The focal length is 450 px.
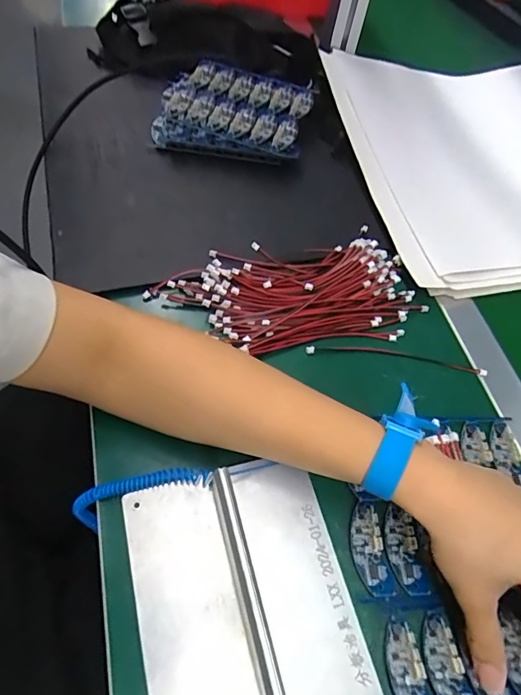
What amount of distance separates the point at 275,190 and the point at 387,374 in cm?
26.5

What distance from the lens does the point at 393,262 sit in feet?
1.563

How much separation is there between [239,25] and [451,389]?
0.554m

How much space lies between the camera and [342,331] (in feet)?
1.450

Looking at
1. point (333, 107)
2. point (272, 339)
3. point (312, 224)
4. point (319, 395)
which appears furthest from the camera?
point (333, 107)

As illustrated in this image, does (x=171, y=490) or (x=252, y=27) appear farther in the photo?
(x=252, y=27)

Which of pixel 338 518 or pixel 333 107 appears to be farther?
pixel 333 107

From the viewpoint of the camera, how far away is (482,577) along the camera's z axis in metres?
0.270

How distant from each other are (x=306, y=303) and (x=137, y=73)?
0.441 metres

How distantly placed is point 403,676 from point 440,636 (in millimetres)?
39

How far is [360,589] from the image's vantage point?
32.3 centimetres

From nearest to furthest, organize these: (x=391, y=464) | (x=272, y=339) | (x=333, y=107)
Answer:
1. (x=391, y=464)
2. (x=272, y=339)
3. (x=333, y=107)

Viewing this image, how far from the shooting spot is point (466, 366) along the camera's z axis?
1.433 ft

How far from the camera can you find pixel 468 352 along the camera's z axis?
0.442m

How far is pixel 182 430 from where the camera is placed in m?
0.339

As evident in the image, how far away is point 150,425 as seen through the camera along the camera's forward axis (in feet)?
1.140

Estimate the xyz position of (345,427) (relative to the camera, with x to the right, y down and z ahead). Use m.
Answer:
(0.056, 0.053, 0.297)

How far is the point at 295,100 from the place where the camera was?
58.4 cm

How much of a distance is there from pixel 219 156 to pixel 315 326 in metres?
0.262

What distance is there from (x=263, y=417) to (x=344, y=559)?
0.127m

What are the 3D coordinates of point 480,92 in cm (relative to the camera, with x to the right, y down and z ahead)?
(36.0, -41.8, 73.9)

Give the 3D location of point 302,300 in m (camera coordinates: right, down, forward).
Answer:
(0.041, -0.046, 0.441)
